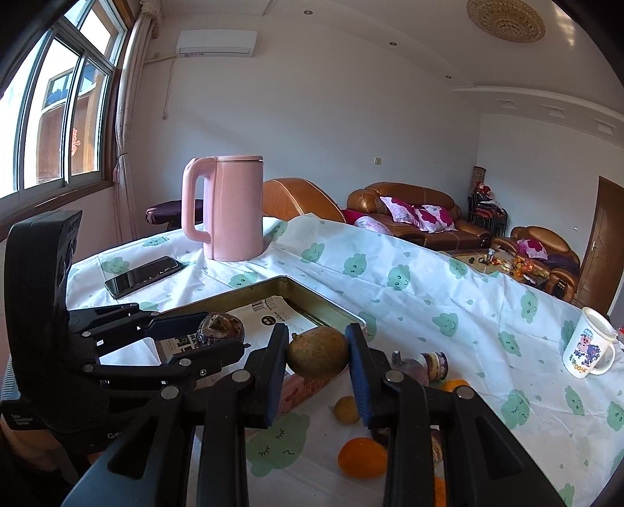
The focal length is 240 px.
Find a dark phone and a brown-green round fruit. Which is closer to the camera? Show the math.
Dark phone: pixel (152, 272), depth: about 37.6 cm
Brown-green round fruit: pixel (317, 354), depth: about 9.6 cm
Comparison: 9.6 < 37.6
Answer: brown-green round fruit
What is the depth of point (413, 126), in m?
2.76
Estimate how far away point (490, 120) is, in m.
3.01
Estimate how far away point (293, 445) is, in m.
0.16
